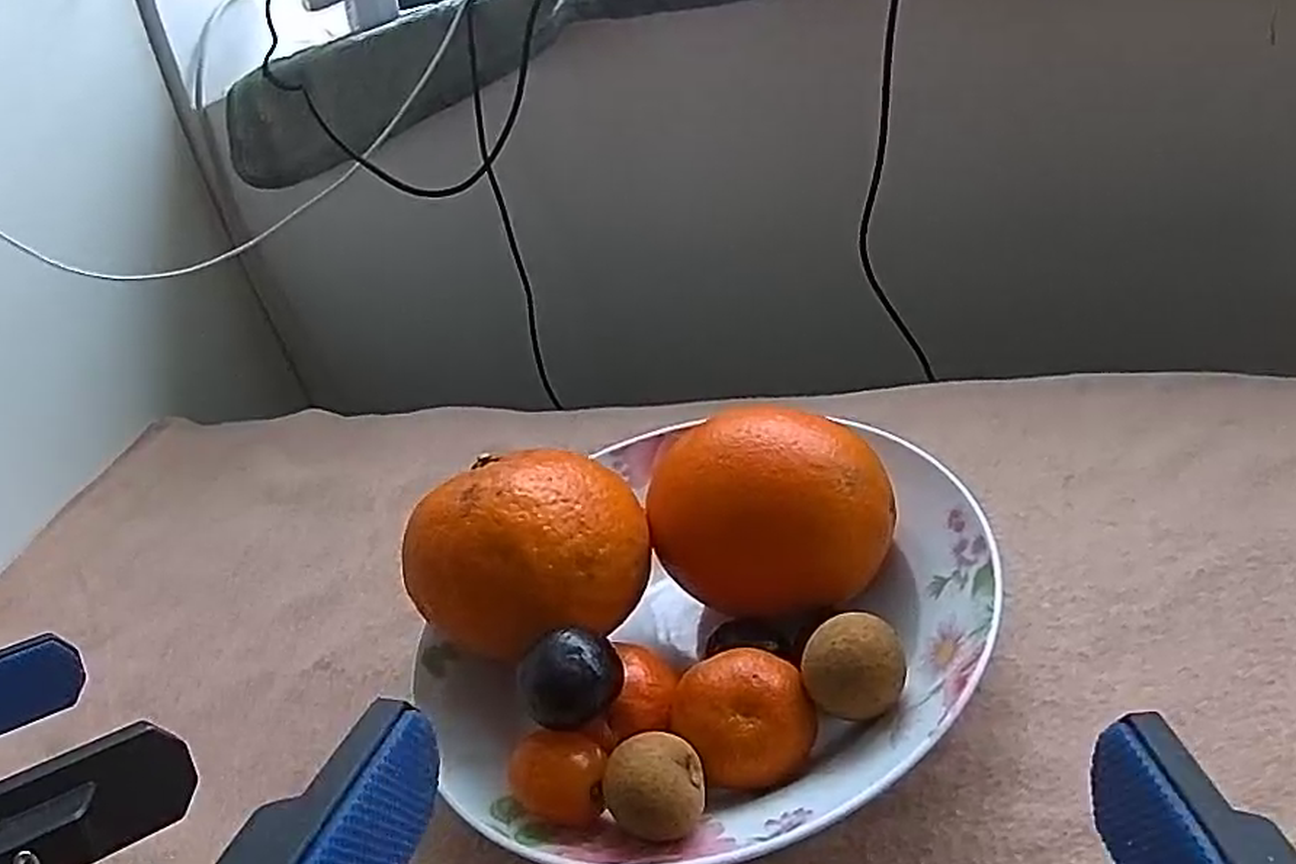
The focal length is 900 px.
If the robot picked up the flowered plate at pixel (942, 581), it would carry it to the dark fruit at pixel (571, 673) by moving it to the left in the frame.
The side of the image the dark fruit at pixel (571, 673) must move toward to reach the small round brown fruit at pixel (853, 667) is the right.
